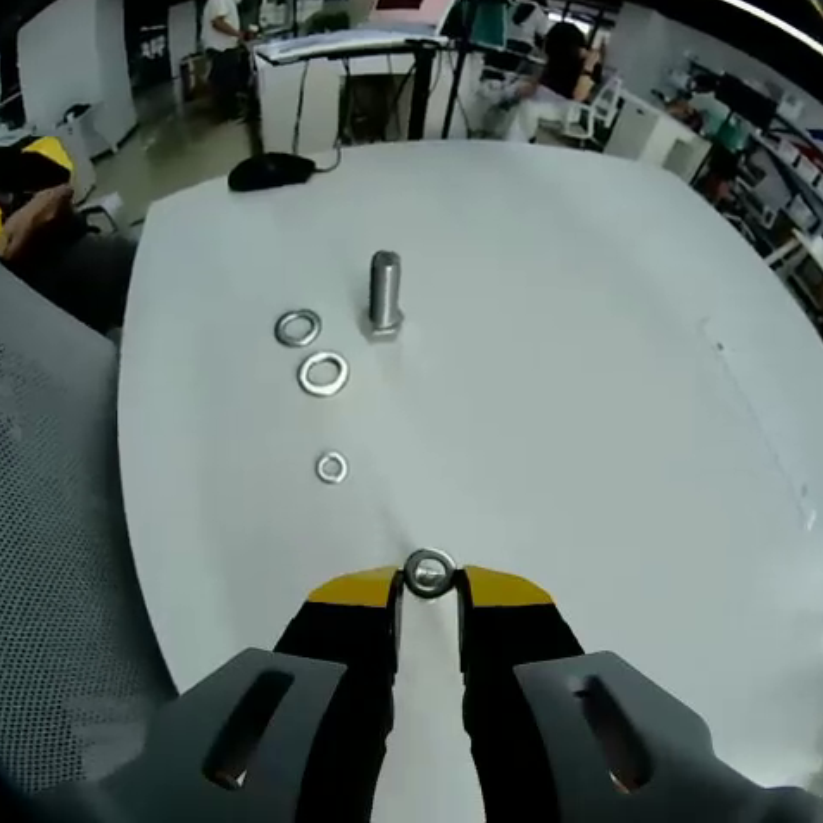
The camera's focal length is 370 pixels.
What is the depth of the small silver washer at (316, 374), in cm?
25.9
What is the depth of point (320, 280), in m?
0.290
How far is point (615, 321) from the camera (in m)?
0.307
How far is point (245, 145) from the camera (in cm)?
207.4
